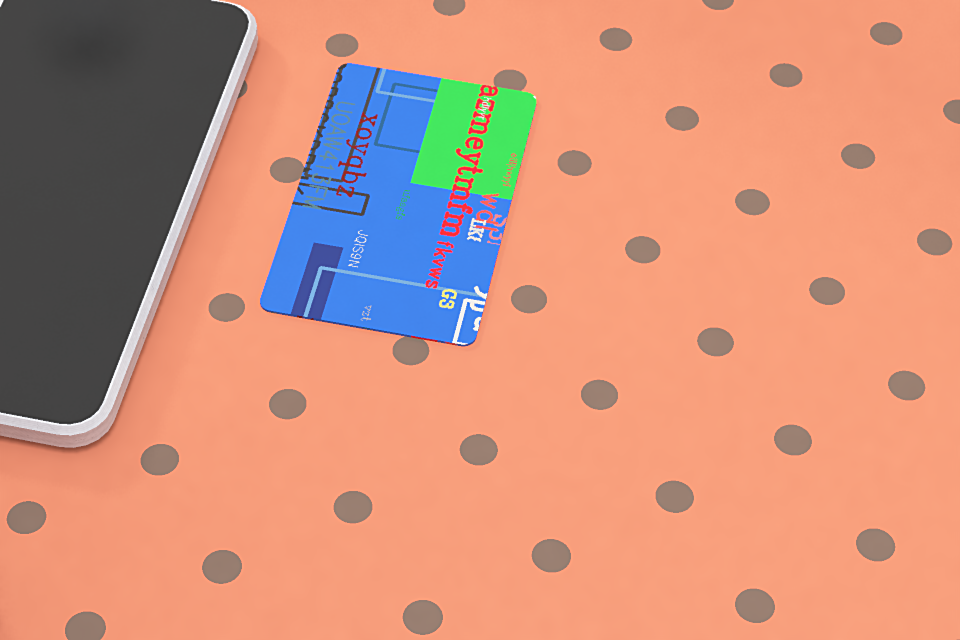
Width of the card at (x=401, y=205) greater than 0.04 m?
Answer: yes
